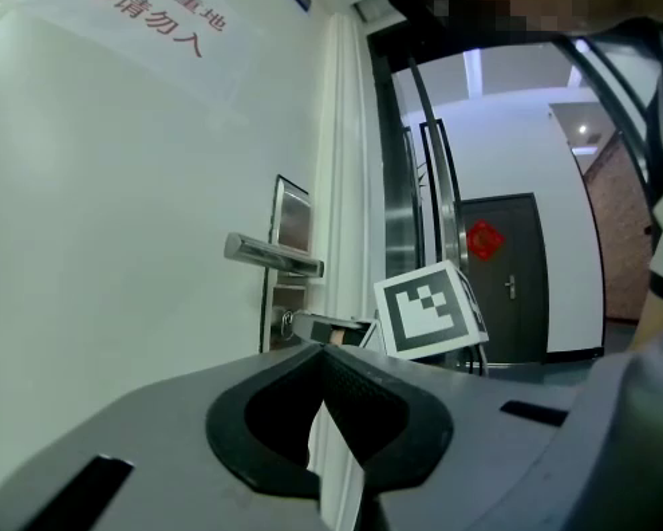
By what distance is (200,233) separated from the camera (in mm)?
177

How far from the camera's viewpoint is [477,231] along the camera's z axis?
11.637ft

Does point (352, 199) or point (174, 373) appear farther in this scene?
point (352, 199)

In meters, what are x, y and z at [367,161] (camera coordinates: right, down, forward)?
(0.084, -0.233, 0.420)

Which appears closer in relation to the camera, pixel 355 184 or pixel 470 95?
pixel 355 184

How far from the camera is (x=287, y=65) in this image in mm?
271

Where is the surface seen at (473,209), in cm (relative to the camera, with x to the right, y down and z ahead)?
(289.0, -107.4, 357.1)

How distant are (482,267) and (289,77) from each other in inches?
172.08

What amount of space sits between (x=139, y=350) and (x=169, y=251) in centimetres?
9.3

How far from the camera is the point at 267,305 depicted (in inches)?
9.57

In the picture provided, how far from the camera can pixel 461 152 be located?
323.7 cm

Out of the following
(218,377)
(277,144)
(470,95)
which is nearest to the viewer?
(218,377)

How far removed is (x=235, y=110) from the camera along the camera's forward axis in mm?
197

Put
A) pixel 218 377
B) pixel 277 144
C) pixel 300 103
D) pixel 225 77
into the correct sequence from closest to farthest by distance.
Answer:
pixel 218 377, pixel 225 77, pixel 277 144, pixel 300 103

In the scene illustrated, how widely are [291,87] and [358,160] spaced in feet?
0.640

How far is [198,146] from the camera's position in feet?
0.544

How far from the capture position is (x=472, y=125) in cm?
298.0

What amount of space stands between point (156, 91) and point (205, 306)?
8.96 inches

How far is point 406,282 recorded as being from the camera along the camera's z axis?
6.04 inches

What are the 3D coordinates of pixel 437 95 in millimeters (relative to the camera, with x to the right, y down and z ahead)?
(2190, -3323, 3020)

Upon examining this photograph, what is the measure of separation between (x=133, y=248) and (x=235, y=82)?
245 mm

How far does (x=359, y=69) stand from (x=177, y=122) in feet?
2.015
